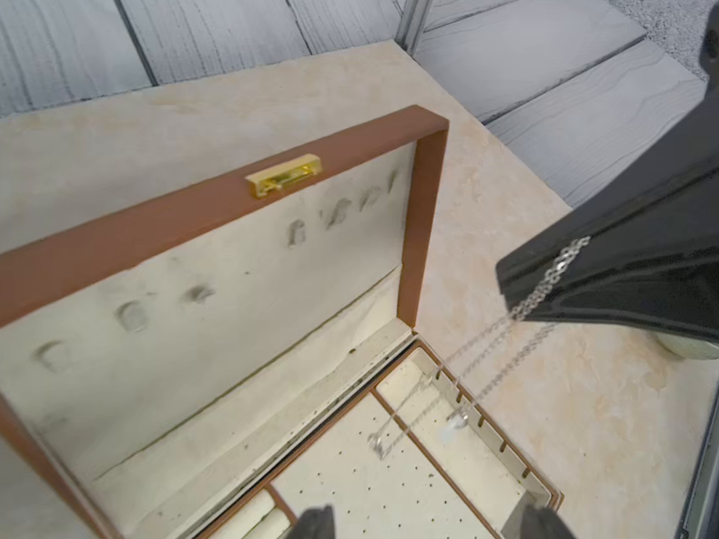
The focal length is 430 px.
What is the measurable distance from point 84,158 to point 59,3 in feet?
0.43

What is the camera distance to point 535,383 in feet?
1.41

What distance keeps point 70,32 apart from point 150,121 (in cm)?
9.2

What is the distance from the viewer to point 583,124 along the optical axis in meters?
0.62

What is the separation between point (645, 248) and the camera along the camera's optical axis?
8.9 centimetres

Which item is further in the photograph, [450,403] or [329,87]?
[329,87]

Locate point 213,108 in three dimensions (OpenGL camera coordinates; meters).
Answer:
(-0.159, 0.169, -0.511)

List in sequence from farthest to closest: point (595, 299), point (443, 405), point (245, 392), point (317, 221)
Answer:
point (443, 405)
point (245, 392)
point (317, 221)
point (595, 299)

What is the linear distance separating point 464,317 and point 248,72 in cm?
38.9

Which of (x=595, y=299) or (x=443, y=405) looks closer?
(x=595, y=299)

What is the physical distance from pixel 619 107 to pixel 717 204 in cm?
61.6

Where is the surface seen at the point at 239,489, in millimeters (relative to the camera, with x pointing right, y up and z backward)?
(-67, -120, -258)

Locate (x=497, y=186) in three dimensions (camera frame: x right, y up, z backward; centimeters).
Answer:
(20.3, 11.1, -59.8)

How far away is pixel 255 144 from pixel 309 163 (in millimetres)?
335

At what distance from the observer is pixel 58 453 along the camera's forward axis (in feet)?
0.60

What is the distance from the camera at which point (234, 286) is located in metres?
0.21

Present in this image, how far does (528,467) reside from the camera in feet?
1.01

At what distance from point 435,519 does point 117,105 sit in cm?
46.6

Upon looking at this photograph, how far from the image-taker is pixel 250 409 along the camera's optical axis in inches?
10.53

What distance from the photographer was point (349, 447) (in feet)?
0.94

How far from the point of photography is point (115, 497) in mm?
223

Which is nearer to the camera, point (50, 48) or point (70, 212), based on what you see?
point (70, 212)

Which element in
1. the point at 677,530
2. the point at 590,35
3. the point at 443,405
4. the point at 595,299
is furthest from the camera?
the point at 590,35
